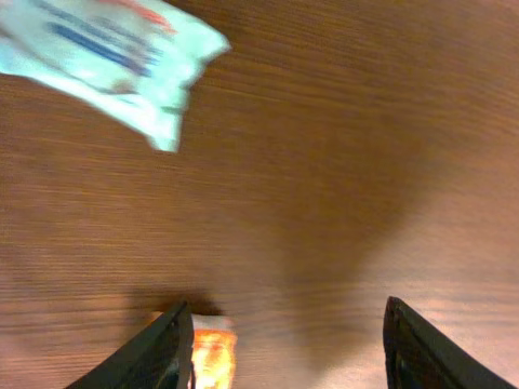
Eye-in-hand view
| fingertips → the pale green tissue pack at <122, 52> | 16.2 cm. |
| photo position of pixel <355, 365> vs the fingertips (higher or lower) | Lower. |
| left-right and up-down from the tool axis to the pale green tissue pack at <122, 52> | Left by 8.7 cm, up by 5.9 cm. |
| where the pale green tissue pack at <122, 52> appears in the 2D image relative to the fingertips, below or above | Above. |
